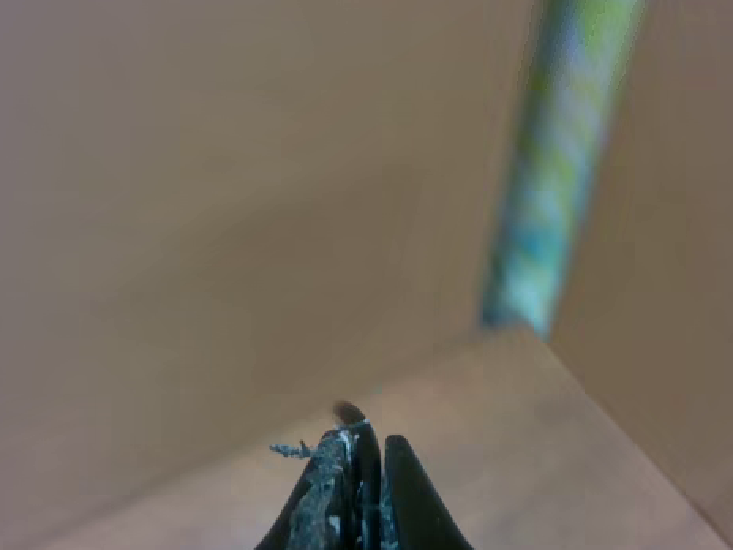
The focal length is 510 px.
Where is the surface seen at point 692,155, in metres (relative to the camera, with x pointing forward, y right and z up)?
(0.346, 0.225, 0.082)

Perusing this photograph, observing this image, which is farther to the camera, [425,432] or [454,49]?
[425,432]

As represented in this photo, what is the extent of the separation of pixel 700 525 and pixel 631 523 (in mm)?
59

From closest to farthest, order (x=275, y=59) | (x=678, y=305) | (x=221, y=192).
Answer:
(x=275, y=59) → (x=221, y=192) → (x=678, y=305)

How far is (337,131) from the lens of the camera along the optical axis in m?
0.34

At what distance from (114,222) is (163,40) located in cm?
11.0

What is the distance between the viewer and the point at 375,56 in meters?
0.31

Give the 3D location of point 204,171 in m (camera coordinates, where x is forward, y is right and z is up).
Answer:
(0.312, -0.098, 0.063)

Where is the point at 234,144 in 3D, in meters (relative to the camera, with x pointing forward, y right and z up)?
(0.310, -0.079, 0.079)

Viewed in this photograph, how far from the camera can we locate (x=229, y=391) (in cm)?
45.0

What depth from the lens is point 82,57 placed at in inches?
9.65

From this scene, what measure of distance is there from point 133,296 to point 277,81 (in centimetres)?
17.1

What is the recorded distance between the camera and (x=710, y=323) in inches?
14.94

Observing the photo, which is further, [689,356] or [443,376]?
[443,376]

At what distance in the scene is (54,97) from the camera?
250 millimetres

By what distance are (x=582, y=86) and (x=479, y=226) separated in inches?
5.69

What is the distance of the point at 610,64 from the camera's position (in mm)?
374

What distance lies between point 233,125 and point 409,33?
4.83 inches

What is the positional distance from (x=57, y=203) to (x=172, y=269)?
0.08 m

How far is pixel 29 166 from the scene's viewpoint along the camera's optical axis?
0.27 metres

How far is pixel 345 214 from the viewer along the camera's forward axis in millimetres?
387

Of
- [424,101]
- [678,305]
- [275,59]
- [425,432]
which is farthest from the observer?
[425,432]
